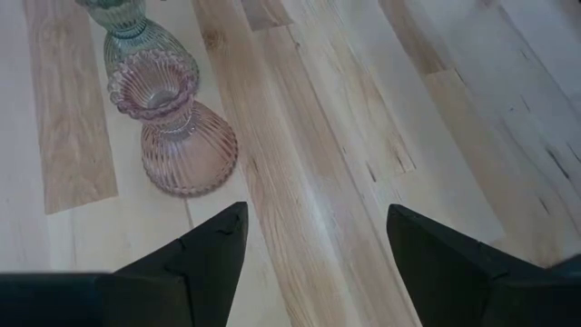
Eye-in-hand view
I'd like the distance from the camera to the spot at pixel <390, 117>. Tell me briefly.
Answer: Roughly 0.251 metres from the viewpoint.
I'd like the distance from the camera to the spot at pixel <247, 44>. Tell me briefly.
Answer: Roughly 0.261 metres from the viewpoint.
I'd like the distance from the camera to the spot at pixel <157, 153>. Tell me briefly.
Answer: Roughly 0.181 metres from the viewpoint.
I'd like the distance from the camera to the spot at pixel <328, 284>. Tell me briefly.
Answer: Roughly 0.202 metres from the viewpoint.
